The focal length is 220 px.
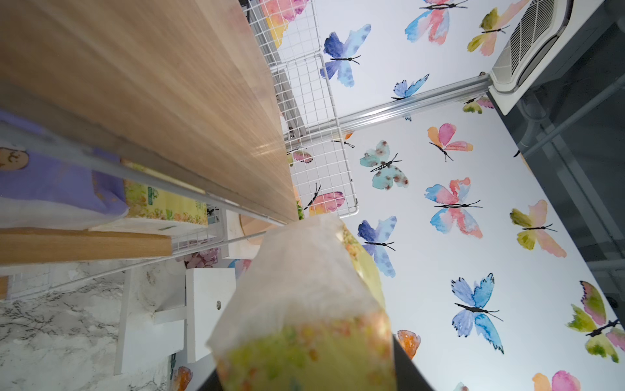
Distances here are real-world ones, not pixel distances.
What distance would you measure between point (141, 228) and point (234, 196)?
15.7cm

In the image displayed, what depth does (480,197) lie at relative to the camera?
55.8 centimetres

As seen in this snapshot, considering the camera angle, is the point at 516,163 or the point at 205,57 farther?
the point at 516,163

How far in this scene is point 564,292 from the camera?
46.2 centimetres

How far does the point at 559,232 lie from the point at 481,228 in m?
0.160

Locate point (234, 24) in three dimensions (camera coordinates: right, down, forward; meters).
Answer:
(-0.062, -0.125, 0.167)

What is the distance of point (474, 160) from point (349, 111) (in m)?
0.362

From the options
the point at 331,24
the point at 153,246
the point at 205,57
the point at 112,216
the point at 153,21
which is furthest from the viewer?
the point at 331,24

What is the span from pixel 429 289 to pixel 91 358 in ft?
2.182

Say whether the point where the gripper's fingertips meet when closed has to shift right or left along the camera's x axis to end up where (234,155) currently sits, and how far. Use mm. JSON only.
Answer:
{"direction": "left", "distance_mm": 44}

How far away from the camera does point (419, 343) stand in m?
0.480

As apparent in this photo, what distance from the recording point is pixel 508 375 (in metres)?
0.434

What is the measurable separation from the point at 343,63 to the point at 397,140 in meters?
0.270

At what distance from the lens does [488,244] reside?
518 millimetres

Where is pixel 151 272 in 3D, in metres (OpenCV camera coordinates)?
(-0.373, 0.155, 0.497)

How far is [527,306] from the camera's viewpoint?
0.465m

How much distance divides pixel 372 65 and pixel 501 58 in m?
0.354

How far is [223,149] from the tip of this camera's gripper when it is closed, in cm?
8.7

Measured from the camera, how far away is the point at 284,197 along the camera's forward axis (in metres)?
0.206

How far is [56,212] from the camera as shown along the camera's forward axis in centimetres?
13.3

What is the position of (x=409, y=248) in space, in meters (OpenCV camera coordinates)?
(0.234, 0.116, 0.548)

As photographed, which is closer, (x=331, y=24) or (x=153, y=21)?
(x=153, y=21)

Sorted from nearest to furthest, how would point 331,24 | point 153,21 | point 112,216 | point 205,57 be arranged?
point 153,21
point 205,57
point 112,216
point 331,24

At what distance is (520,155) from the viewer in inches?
22.79

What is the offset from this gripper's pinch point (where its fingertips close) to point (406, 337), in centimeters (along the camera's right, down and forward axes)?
(20.2, 23.7, 39.3)

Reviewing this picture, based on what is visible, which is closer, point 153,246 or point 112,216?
point 112,216

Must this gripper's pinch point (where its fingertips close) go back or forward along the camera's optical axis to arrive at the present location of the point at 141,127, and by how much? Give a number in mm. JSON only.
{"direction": "back", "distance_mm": 33}
